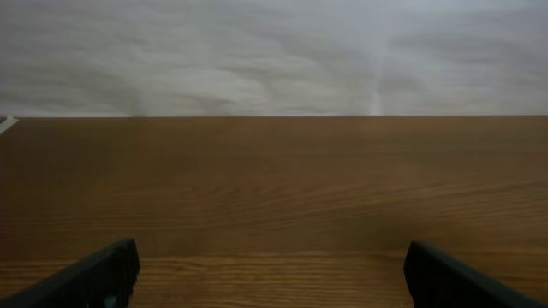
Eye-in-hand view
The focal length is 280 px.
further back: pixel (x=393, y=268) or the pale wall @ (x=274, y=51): The pale wall @ (x=274, y=51).
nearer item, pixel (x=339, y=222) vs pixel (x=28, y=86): Pixel (x=339, y=222).
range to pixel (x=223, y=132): 57.2 cm.
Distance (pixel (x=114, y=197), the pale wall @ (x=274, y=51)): 40.3 cm.
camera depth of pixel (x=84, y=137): 54.8 cm.
